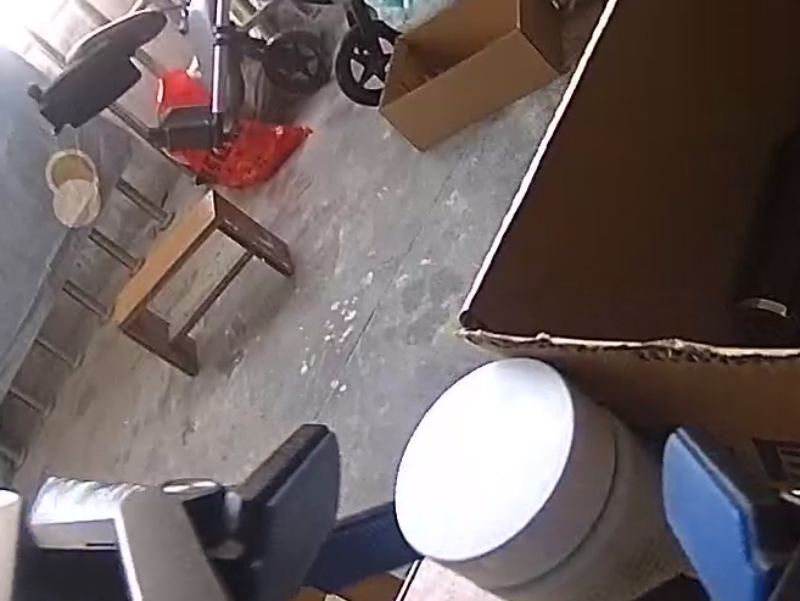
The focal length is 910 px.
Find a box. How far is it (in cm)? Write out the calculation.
Position in the image: (509, 23)
Opposite edges: (380, 111), (555, 11)
Apparent size = sqrt((555 - 380)^2 + (111 - 11)^2) = 202 px
Actual size ≈ 34.2 cm
Distance from the camera = focal length * actual size / apparent size = 910 * 34.2 / 202 = 154.1 cm
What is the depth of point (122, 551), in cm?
8.0
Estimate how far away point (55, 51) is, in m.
2.055
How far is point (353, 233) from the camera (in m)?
1.578
